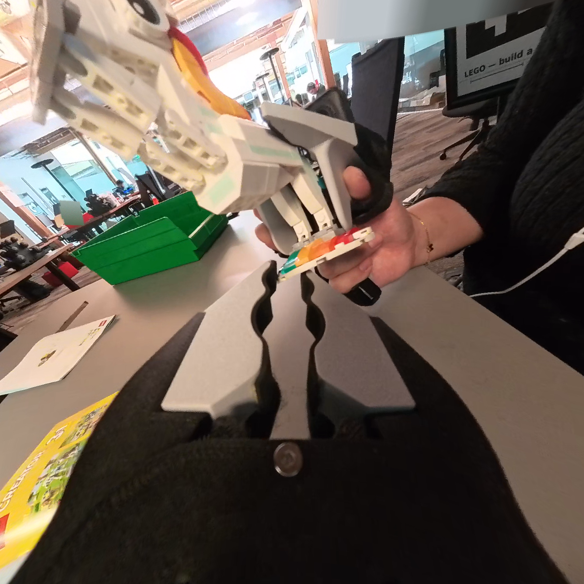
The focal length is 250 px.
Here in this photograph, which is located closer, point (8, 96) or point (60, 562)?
point (60, 562)

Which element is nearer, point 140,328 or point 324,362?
point 324,362

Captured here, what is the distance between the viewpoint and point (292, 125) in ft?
0.368

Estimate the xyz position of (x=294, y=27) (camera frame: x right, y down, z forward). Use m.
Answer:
(0.053, -5.379, 4.984)

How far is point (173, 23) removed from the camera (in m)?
0.090

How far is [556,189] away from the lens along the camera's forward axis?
170 millimetres

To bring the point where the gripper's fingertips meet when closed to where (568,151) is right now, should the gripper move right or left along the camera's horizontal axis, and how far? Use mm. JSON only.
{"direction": "right", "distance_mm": 187}

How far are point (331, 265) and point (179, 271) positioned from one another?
407 millimetres

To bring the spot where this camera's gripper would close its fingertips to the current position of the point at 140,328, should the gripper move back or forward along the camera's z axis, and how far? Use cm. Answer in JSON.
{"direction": "forward", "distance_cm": 21.5}

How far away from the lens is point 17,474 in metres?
0.212

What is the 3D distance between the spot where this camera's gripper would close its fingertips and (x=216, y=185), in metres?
0.067

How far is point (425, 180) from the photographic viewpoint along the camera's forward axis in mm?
2278

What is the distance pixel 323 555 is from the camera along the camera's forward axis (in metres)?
0.039

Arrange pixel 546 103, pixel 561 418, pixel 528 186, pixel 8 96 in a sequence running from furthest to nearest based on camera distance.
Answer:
pixel 8 96 → pixel 546 103 → pixel 528 186 → pixel 561 418

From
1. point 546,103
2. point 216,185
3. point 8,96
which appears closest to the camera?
point 216,185

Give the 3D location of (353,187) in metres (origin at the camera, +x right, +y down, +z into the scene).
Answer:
(0.039, -0.065, 0.153)

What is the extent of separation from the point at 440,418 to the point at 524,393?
0.126 meters

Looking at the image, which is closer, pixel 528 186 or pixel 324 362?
pixel 324 362

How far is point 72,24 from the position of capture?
0.063 meters

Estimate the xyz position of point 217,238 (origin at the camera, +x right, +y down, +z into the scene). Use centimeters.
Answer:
(-17.5, -12.6, 57.7)

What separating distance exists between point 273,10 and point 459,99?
600.0 centimetres

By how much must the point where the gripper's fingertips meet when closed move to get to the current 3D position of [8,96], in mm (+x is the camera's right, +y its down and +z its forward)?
(-4731, -3249, 3934)

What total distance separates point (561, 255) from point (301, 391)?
0.207 meters

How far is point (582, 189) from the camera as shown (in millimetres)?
155

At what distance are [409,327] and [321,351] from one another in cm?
14.9

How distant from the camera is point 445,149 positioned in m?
2.583

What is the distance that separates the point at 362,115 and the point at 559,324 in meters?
0.968
